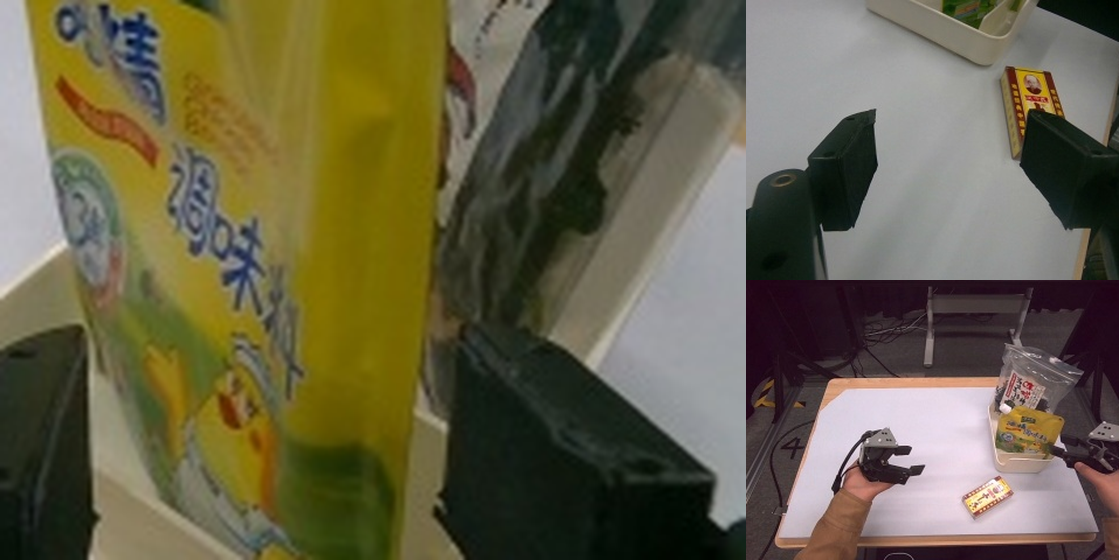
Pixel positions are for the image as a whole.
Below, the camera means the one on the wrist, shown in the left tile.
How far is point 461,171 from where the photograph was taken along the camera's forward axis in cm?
22.1

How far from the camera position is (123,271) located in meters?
0.20

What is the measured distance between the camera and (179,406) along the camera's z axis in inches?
7.49

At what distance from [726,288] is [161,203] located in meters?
0.26

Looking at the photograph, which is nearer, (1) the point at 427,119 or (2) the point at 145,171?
(1) the point at 427,119

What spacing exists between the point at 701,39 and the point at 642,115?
16 mm

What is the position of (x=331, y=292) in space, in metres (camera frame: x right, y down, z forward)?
(-0.006, 0.002, 0.122)

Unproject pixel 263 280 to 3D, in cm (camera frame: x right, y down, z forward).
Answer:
(-1.8, 0.0, 14.9)

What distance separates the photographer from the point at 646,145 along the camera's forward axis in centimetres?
17.5

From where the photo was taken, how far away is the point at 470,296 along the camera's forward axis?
22.2 cm

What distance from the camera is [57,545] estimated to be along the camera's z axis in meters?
0.08

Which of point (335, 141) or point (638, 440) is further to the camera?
point (335, 141)

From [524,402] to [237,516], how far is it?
107mm

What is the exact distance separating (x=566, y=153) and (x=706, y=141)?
25 mm

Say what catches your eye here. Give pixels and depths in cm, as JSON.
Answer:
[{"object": "pouch", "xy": [251, 250], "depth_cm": 15.0}]

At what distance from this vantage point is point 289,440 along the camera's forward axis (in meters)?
0.15

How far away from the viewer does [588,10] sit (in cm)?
18.5

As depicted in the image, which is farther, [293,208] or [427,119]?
[293,208]
